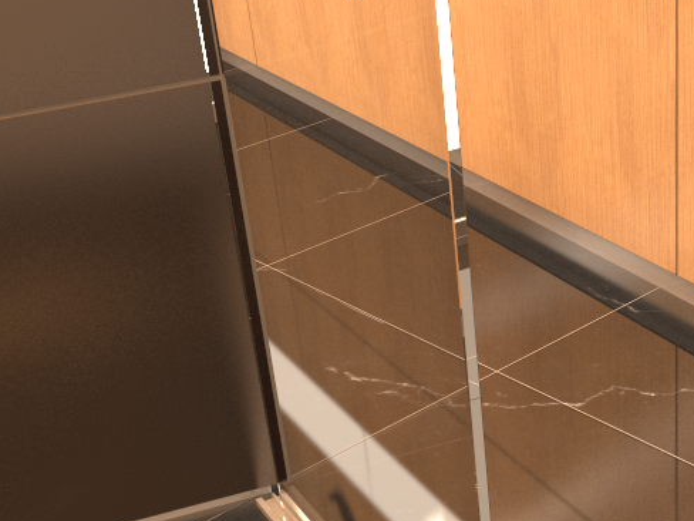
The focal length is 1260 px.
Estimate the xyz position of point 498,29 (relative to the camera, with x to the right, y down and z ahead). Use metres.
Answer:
(0.44, -0.67, 3.69)

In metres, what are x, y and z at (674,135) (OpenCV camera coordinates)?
(0.80, -0.31, 3.08)

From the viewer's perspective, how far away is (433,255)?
1650 millimetres

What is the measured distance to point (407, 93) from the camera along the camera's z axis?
1.59 metres

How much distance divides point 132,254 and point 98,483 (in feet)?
1.62

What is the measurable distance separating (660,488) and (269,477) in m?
0.82

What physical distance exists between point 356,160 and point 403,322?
0.79 ft

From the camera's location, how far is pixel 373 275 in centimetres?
185

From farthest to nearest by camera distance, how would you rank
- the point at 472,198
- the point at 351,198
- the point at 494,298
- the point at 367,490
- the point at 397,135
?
the point at 472,198 → the point at 494,298 → the point at 367,490 → the point at 351,198 → the point at 397,135

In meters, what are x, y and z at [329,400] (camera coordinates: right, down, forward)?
(-0.03, 0.24, 2.20)

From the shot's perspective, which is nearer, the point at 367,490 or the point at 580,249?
the point at 367,490

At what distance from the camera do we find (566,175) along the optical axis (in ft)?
11.7

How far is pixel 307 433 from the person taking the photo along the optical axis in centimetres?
236

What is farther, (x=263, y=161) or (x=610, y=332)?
(x=610, y=332)

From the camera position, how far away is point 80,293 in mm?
2387

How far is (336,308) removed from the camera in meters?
2.03

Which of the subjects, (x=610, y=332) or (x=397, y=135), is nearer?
(x=397, y=135)

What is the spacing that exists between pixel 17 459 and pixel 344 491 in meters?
0.67

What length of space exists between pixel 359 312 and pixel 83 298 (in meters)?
0.68

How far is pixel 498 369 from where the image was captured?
3.10 m

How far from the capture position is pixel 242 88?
2144mm

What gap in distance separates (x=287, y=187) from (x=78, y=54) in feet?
1.51

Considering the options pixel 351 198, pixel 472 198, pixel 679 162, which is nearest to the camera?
pixel 351 198
